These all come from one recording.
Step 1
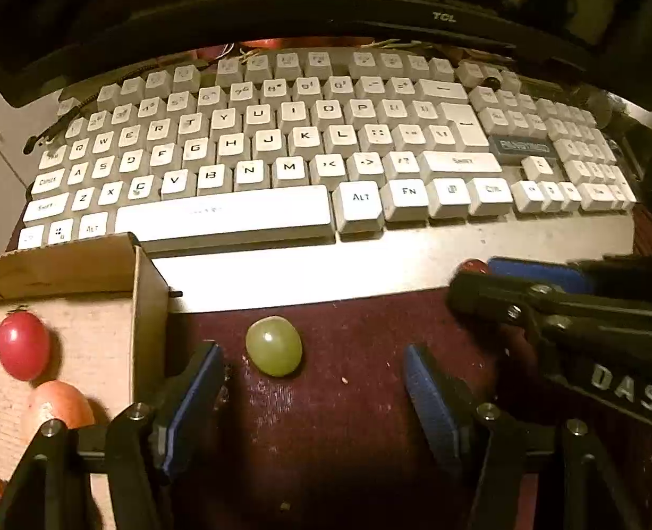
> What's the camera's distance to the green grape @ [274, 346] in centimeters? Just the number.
11.8
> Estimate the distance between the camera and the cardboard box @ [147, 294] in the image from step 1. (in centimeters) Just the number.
10.9
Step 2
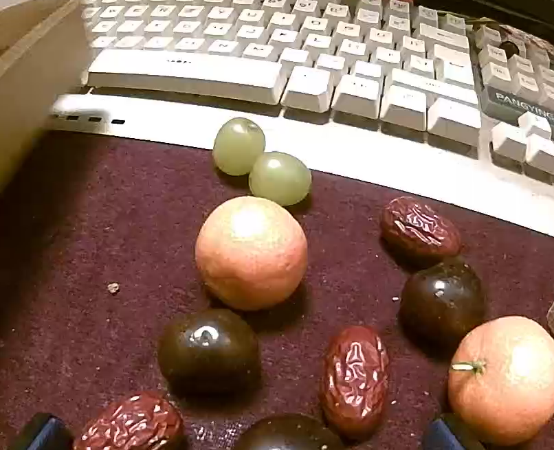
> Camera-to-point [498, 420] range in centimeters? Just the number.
8.9
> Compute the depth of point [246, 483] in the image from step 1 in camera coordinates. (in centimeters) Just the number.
10.4
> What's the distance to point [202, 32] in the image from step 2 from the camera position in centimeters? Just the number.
22.6
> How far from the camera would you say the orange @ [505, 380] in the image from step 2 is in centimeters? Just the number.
9.1
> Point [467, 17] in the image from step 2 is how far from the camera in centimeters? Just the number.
25.6
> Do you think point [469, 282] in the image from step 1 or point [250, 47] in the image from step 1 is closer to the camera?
point [469, 282] in the image from step 1
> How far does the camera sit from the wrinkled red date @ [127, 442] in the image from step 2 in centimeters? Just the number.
8.6
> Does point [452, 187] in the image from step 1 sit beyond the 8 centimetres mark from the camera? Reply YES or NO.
YES.
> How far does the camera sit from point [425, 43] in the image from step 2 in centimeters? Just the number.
22.0
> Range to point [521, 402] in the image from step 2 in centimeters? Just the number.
8.7
